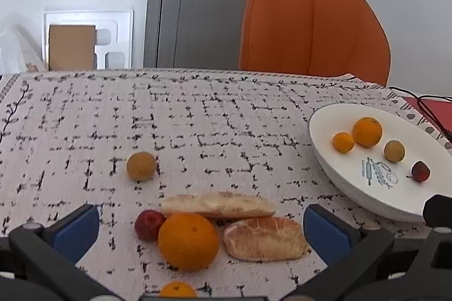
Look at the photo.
What gripper opening do I need for the brown round fruit at pixel (141, 166)? In cm, please.
Around 2.7 centimeters, I'd say.
Which one is deeper in the image, the brown round fruit at pixel (141, 166) or the smaller orange fruit at pixel (178, 289)?
The brown round fruit.
i need the depth for the counter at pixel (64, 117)
In cm, please.
It's 36.2 centimeters away.
Which sits in front relative to the camera, the white plate or the red fruit at pixel (147, 225)?
Looks like the red fruit.
